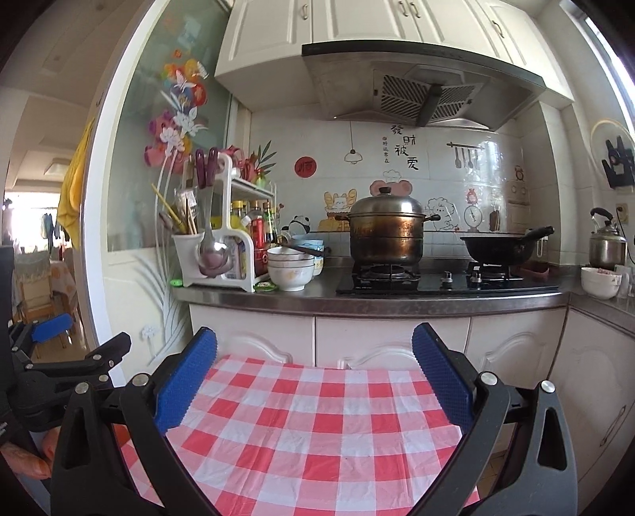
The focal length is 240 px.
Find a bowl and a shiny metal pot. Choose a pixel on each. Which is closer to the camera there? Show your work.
Bowl: at (289, 280), depth ~ 60.8 cm
Shiny metal pot: at (387, 222), depth ~ 68.0 cm
Comparison: 60.8 < 68.0
Closer: bowl
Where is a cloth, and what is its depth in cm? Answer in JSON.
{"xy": [270, 438], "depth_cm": 34.5}
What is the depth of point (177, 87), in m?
0.586
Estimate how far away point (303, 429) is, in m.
0.371
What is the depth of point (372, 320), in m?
0.563
